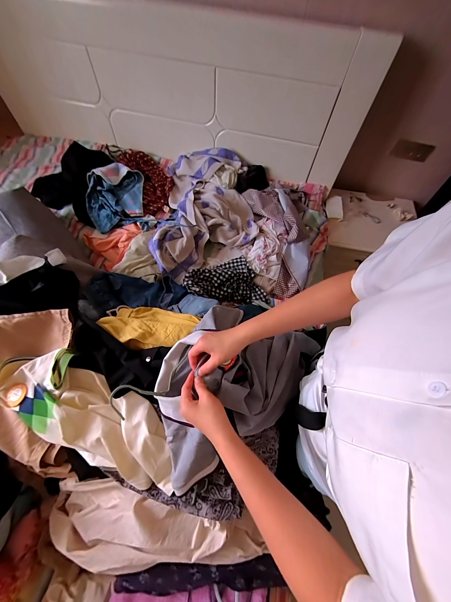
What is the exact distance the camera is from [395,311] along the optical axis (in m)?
0.22

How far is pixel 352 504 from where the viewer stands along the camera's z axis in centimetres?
18.6

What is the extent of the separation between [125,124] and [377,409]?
1.51 metres

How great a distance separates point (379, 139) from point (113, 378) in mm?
1417

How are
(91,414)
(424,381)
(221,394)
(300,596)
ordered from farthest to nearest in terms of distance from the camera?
(91,414) → (221,394) → (300,596) → (424,381)

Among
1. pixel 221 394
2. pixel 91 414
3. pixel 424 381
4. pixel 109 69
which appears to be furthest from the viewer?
pixel 109 69

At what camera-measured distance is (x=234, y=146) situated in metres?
1.13

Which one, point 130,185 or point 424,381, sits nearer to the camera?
point 424,381

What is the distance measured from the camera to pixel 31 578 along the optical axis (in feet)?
1.78

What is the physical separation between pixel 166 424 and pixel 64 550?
352 mm

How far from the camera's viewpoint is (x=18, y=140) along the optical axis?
1.25 metres

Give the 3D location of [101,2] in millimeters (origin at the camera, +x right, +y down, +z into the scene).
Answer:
(-471, -1132, 841)

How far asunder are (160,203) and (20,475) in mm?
1051

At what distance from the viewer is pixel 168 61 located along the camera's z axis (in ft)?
3.06

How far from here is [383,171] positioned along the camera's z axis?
110.6 cm

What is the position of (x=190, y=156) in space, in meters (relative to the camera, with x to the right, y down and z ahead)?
(-0.172, -0.717, 1.101)

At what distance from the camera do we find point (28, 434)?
533 mm

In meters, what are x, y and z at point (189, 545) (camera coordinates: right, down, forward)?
(-0.077, 0.526, 0.477)

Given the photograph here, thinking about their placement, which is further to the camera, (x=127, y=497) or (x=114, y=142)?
(x=114, y=142)

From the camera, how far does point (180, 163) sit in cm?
109.5

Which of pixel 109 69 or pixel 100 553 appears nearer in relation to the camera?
pixel 100 553

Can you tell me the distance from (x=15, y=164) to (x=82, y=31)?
719mm

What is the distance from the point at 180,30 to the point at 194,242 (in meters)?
0.79
